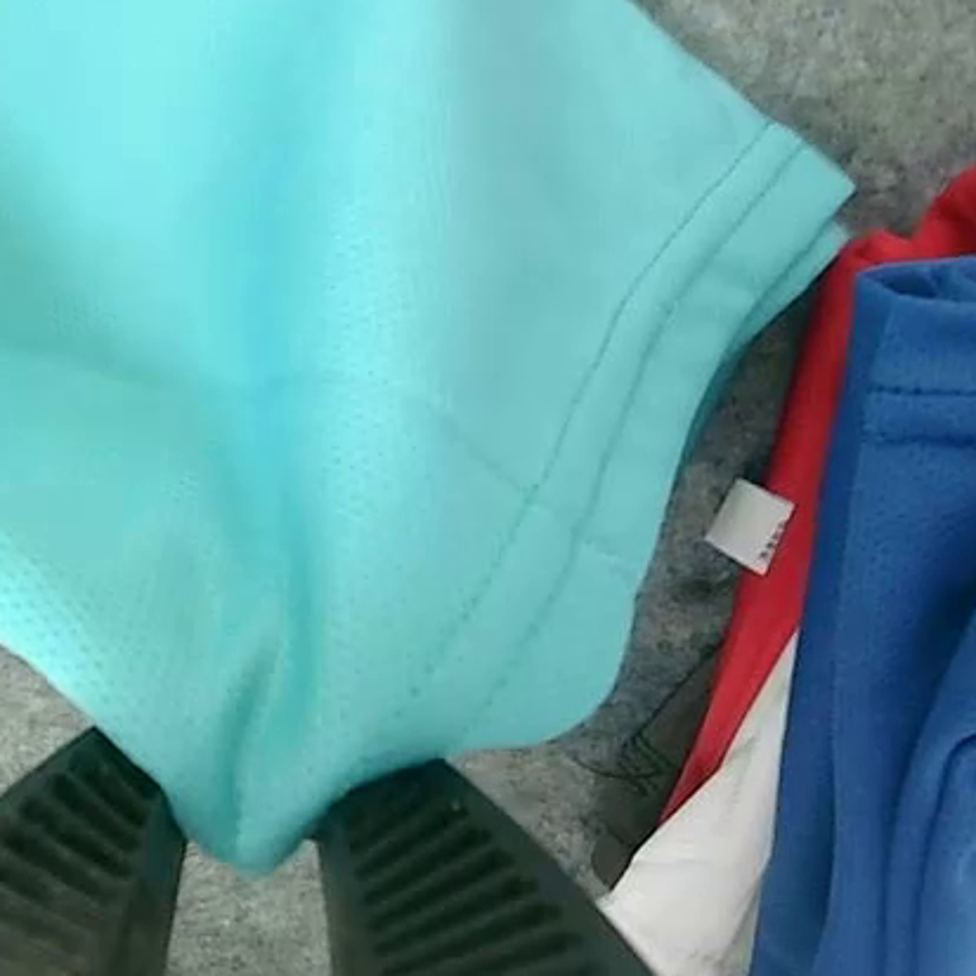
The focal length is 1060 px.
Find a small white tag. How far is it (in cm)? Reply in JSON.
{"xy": [745, 532], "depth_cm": 20.6}
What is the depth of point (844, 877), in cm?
14.8
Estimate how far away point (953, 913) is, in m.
0.141
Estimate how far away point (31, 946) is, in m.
0.086
